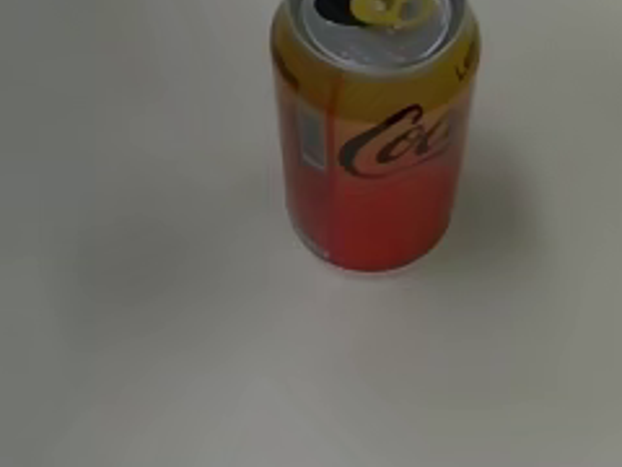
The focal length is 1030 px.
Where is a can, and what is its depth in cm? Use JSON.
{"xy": [374, 105], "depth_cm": 30.0}
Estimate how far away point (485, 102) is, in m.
0.441
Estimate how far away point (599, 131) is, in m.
0.434
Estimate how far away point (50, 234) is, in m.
0.390
